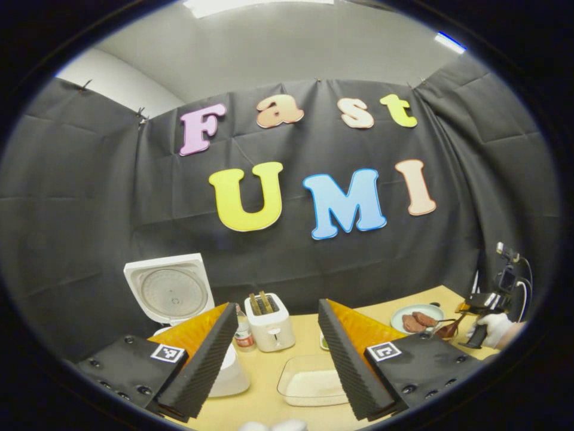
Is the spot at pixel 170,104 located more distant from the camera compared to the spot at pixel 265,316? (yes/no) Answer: yes
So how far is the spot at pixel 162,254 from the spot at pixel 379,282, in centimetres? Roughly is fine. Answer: 120 cm
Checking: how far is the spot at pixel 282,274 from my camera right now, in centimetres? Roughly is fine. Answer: 89 cm
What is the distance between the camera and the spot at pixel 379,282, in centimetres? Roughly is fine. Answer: 86 cm
